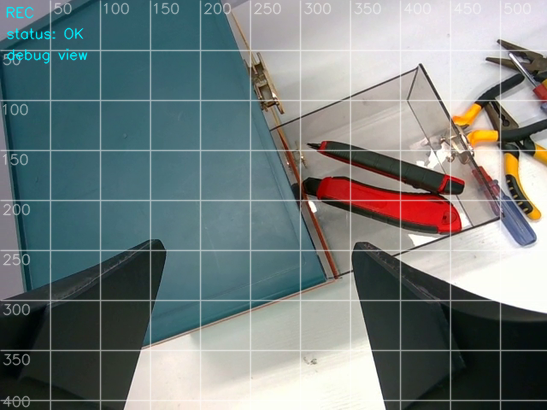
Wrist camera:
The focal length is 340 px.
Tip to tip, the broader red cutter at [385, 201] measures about fifteen centimetres.
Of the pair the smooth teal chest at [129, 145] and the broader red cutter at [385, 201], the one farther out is the broader red cutter.
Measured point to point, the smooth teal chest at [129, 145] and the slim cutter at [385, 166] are twenty-three centimetres apart.
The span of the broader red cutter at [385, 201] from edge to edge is three centimetres.
